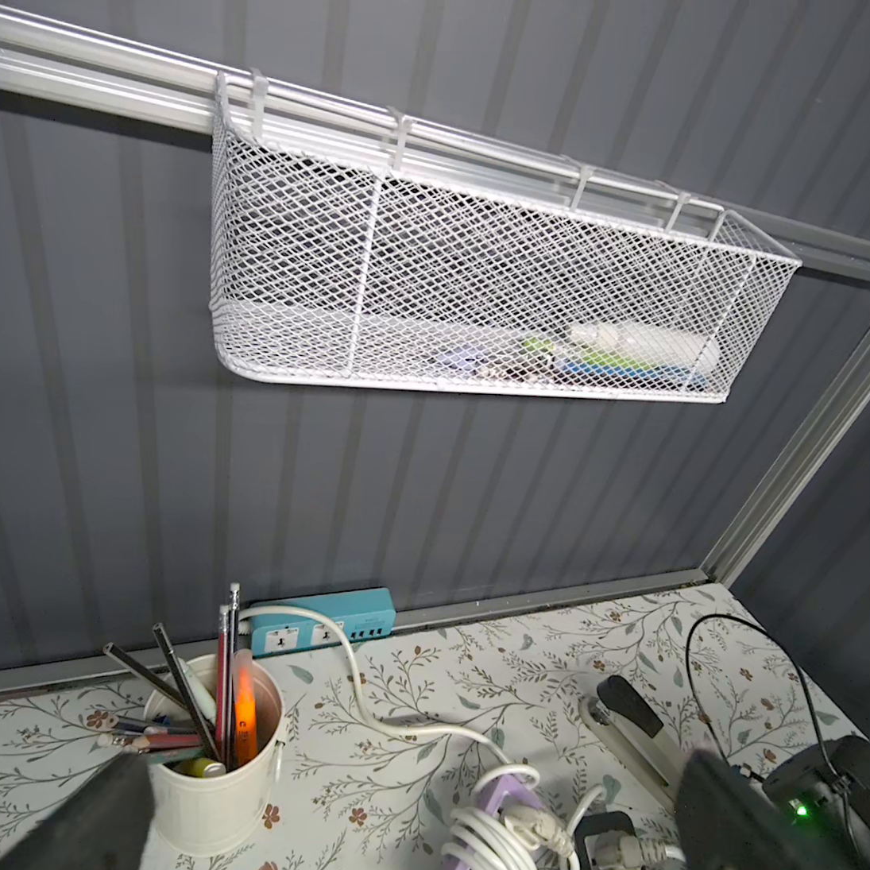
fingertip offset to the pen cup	left by 144 millimetres, down by 286 millimetres, forward by 173 millimetres
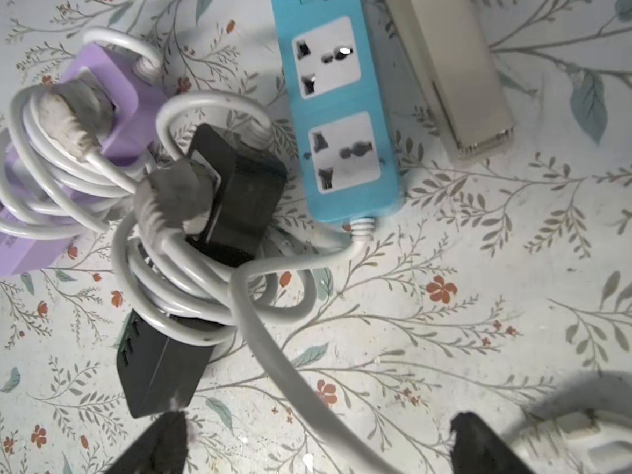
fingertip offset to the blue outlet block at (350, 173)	right by 13 millimetres, up by 27 millimetres, forward by 117 millimetres
